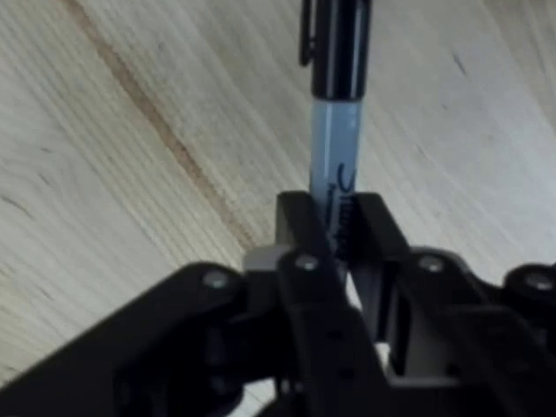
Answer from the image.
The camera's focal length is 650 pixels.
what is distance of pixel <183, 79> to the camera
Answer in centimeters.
19.1
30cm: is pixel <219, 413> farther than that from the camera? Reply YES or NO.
NO
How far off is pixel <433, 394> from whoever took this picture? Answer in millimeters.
99
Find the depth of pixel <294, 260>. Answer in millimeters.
131
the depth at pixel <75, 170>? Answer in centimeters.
19.2
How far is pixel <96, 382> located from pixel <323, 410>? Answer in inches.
1.3
